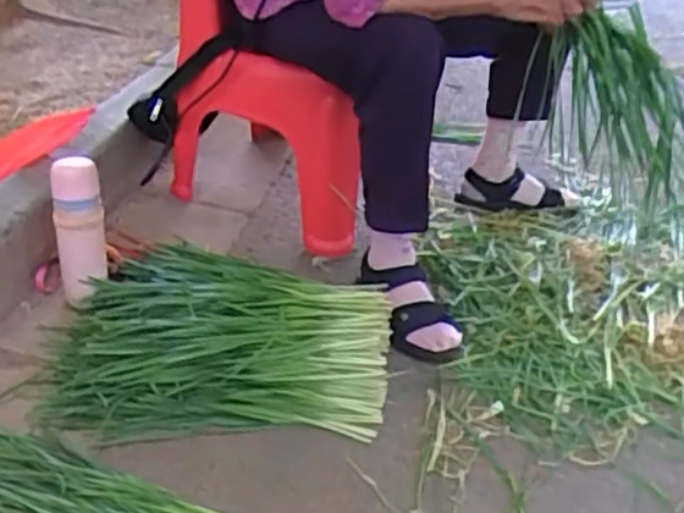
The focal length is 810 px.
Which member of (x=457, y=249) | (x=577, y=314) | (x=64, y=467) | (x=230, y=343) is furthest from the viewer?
(x=457, y=249)

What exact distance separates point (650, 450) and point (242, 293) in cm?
58.4

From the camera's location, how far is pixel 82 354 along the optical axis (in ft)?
3.69

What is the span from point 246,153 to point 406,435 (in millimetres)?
870

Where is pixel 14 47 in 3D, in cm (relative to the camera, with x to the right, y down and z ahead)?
(-93.4, -59.7, 225.7)

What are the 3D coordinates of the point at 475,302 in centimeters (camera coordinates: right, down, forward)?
(21.0, 7.2, 127.9)

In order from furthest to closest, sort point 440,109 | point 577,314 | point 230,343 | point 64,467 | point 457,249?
point 440,109 > point 457,249 > point 577,314 > point 230,343 > point 64,467

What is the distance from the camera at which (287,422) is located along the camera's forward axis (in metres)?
1.05

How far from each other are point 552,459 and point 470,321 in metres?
0.27

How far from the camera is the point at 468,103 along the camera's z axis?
6.696 feet

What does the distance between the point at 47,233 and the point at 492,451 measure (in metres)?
0.78

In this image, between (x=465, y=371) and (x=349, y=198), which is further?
(x=349, y=198)

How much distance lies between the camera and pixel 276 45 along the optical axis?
4.311ft

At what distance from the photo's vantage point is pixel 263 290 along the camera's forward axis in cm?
116.2

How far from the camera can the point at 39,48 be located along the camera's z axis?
2242 mm

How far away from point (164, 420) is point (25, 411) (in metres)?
0.19

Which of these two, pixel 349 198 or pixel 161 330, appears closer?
pixel 161 330

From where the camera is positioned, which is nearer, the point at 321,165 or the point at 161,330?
the point at 161,330

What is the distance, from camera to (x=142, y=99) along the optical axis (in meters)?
1.54

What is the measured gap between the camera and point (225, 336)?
1082mm

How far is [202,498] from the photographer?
0.93 meters

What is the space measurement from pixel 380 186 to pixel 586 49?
1.148ft

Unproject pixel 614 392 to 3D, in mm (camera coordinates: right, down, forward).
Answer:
(376, 188, 1129)
